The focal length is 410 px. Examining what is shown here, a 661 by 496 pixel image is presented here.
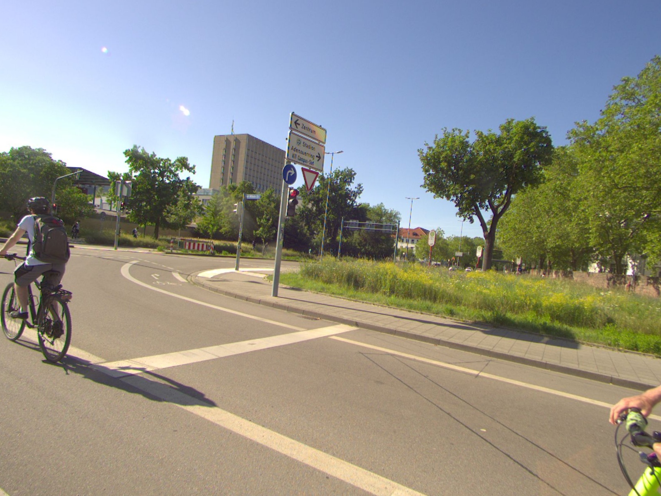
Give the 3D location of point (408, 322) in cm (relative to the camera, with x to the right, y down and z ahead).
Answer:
(197, 181, 1036)

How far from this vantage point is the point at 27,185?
36.4 m

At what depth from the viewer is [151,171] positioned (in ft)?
177

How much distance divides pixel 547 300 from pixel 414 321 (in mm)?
4378

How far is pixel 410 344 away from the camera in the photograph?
839 cm

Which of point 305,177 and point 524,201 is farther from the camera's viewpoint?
point 524,201

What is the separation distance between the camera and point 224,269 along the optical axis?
63.7 feet

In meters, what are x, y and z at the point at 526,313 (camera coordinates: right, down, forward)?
(5.72, 1.84, 12.01)

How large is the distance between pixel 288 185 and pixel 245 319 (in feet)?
15.7

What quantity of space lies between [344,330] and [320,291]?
4988mm

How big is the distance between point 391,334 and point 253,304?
4086mm

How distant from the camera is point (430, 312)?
11887 mm

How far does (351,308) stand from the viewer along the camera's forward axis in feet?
38.0

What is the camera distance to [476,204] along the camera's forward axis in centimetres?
2615

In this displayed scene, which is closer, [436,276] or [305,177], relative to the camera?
[305,177]

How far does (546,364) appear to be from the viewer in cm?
767

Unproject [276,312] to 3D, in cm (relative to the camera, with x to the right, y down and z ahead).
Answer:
(-137, 155, 1013)

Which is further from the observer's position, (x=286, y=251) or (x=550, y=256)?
(x=286, y=251)

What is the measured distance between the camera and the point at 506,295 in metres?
12.5

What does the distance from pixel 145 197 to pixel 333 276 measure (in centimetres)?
4173

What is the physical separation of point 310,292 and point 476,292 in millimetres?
5449

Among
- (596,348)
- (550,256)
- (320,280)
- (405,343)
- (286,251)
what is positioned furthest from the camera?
(286,251)

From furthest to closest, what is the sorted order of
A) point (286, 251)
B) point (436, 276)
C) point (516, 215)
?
point (286, 251)
point (516, 215)
point (436, 276)
